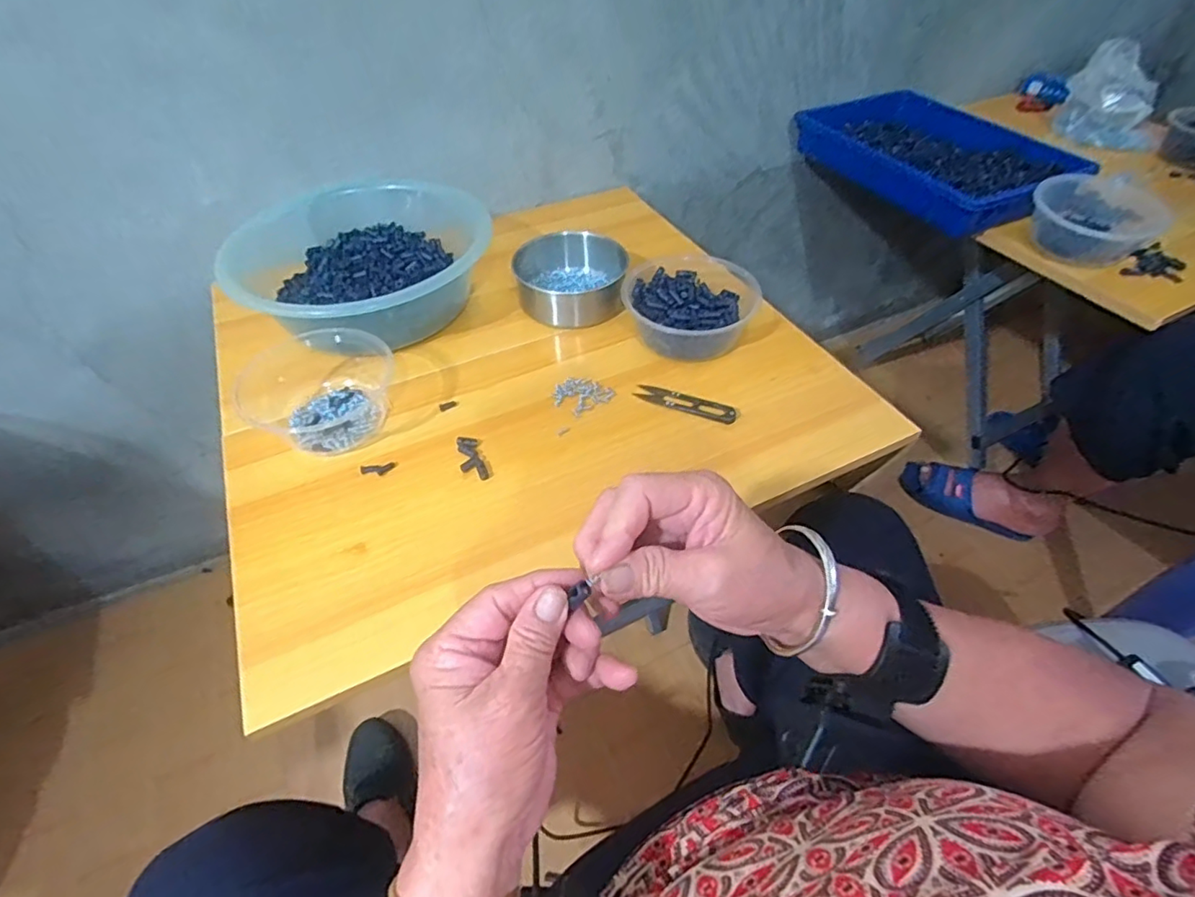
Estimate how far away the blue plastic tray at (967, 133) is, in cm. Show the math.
Edges: (795, 116), (1098, 170)
Real size ≈ 43.7 cm
Size in pixels = sqrt((1098 - 795)^2 + (170 - 116)^2) = 308 px
Focal length ≈ 570 px
Depth = focal length * real size / size in pixels = 570 * 43.7 / 308 = 80.9 cm
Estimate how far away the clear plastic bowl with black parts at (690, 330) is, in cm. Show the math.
Edges: (621, 298), (762, 298)
Real size ≈ 15.1 cm
Size in pixels = 762 - 621 = 141 px
Depth = focal length * real size / size in pixels = 570 * 15.1 / 141 = 61.0 cm
